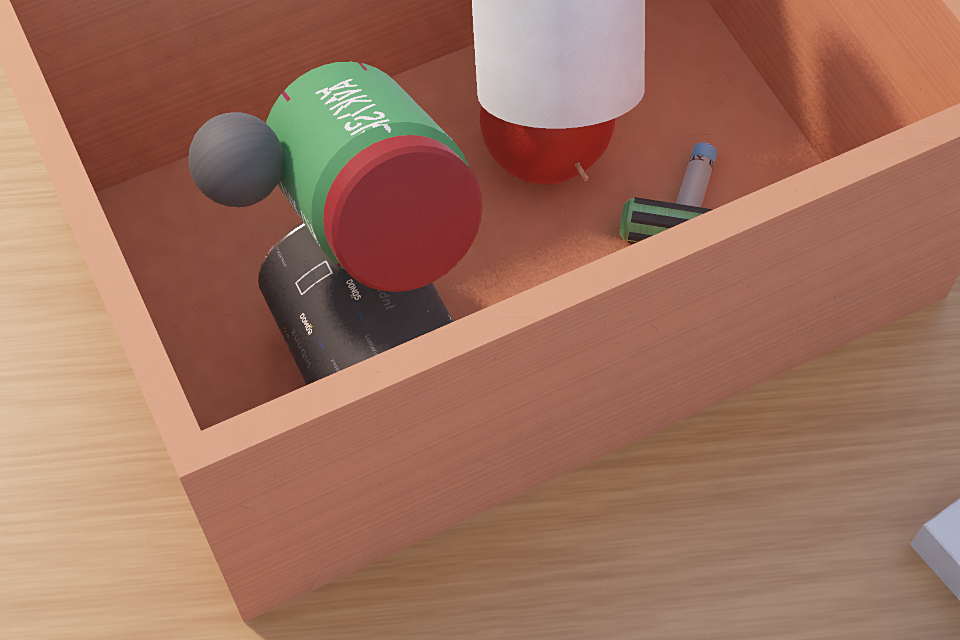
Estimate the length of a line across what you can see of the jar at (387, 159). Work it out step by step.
Real span ≈ 6.8 cm
Edges: (311, 233), (431, 118)
Span in the image = √((431 − 311)² + (233 − 118)²) = 166 px
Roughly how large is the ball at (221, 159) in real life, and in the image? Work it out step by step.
Real span ≈ 3.9 cm
Edges: (188, 159), (283, 159)
Span in the image = 283 − 188 = 95 px
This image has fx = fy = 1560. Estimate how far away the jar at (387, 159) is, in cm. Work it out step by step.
Distance from the camera = focal length × real span ÷ span in the image = 1560 × 6.8 ÷ 166 = 63.9 cm
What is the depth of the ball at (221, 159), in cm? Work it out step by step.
Distance from the camera = focal length × real span ÷ span in the image = 1560 × 3.9 ÷ 95 = 64.0 cm
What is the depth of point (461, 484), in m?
0.688
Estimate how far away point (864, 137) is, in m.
0.767
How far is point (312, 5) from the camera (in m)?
0.768
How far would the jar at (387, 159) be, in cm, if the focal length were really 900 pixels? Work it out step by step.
Distance from the camera = focal length × real span ÷ span in the image = 900 × 6.8 ÷ 166 = 36.9 cm
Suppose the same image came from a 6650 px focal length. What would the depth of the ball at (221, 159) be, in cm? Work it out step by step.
Distance from the camera = focal length × real span ÷ span in the image = 6650 × 3.9 ÷ 95 = 273.0 cm
